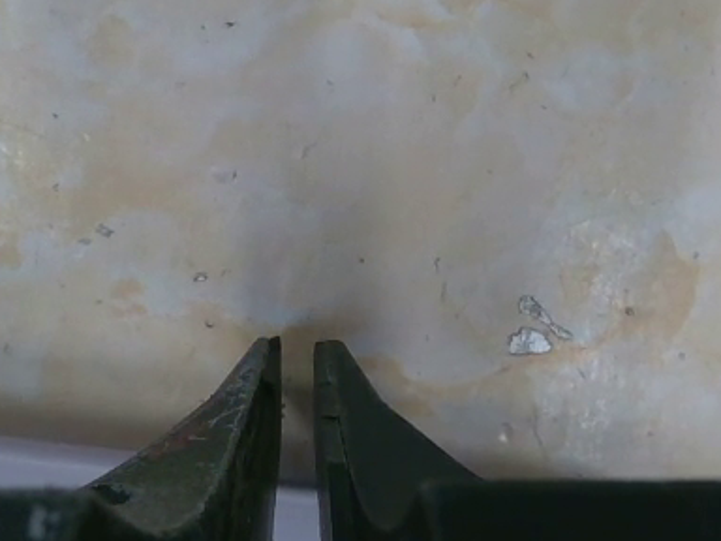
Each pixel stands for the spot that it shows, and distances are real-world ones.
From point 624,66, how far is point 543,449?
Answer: Roughly 3.0 in
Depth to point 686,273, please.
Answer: Roughly 5.8 in
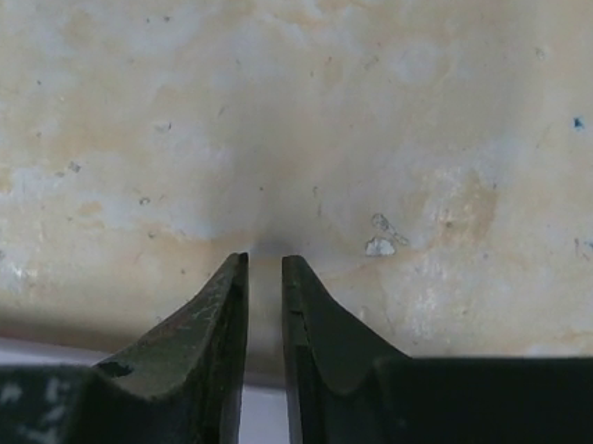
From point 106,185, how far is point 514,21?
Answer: Roughly 4.7 in
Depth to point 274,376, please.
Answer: Roughly 6.3 in
